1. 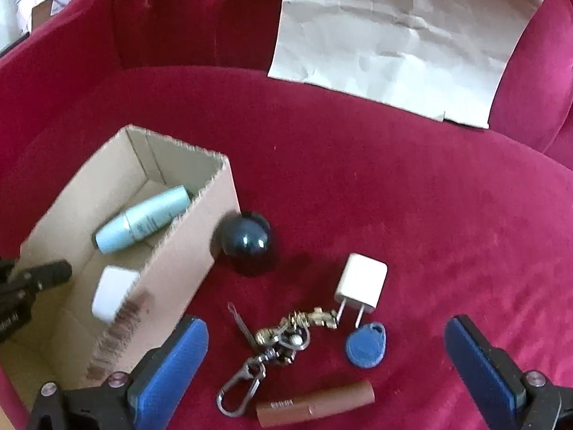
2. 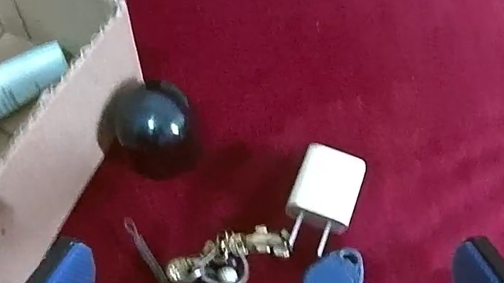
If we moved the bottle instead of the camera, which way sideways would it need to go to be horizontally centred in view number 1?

Right.

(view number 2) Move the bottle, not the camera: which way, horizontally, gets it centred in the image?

Right.

